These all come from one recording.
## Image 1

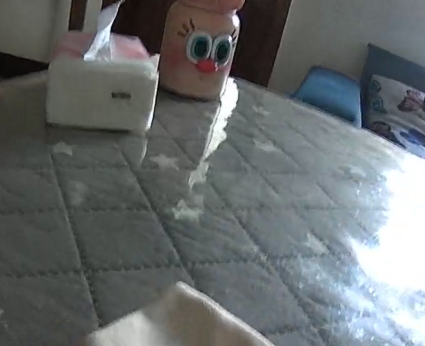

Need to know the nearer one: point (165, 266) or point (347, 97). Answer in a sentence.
Of point (165, 266) and point (347, 97), the shallower in depth is point (165, 266).

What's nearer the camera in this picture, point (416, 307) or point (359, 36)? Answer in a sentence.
Between point (416, 307) and point (359, 36), the one more in the foreground is point (416, 307).

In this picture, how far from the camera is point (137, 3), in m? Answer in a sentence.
The camera is separated from point (137, 3) by 2.35 m.

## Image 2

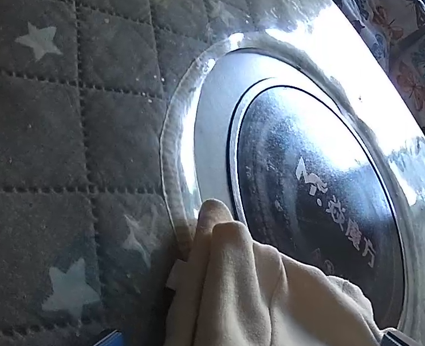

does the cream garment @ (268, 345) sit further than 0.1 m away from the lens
yes

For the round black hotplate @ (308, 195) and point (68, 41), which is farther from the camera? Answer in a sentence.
Given the round black hotplate @ (308, 195) and point (68, 41), the farther one from the lens is the round black hotplate @ (308, 195).

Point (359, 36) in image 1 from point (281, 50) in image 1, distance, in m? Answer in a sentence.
The Euclidean distance from point (359, 36) in image 1 to point (281, 50) in image 1 measures 0.35 m.

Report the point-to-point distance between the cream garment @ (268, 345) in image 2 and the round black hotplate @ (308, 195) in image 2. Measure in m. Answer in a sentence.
From the cream garment @ (268, 345) in image 2 to the round black hotplate @ (308, 195) in image 2 it is 0.14 m.

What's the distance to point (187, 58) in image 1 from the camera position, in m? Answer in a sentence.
Measured from the camera, point (187, 58) in image 1 is 0.50 m away.

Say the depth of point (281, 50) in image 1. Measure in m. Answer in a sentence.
The camera is separated from point (281, 50) in image 1 by 2.03 m.

